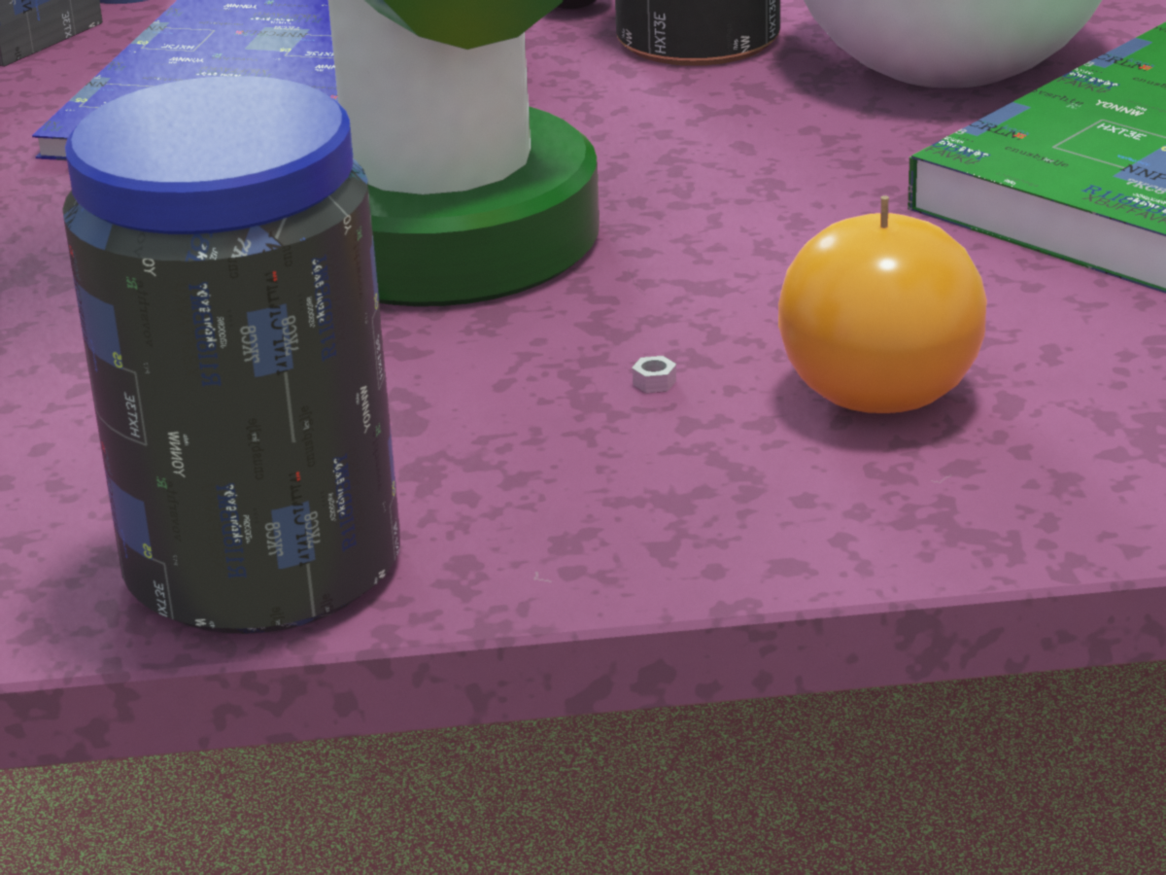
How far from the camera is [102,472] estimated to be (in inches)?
30.56

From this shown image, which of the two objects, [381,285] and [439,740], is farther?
[439,740]

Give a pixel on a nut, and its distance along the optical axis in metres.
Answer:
(654, 374), 0.804 metres

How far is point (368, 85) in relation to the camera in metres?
0.85

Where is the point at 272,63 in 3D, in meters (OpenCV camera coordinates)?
(-0.136, -0.163, 1.054)

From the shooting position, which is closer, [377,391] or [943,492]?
[377,391]

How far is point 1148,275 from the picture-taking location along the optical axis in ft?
2.82

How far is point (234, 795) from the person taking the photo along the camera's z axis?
188.3 cm

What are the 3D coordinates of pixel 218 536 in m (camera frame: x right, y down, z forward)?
(-0.102, 0.027, 0.671)

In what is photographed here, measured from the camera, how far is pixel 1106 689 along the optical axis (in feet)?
6.42

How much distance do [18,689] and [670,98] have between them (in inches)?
17.97

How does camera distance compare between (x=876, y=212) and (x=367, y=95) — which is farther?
(x=876, y=212)

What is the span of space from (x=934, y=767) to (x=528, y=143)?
42.93 inches

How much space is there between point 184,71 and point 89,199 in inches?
16.80

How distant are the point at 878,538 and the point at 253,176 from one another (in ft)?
0.73

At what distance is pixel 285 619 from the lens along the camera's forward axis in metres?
0.69

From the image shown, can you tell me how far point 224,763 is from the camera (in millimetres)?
1919

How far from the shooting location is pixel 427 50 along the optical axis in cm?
84.2
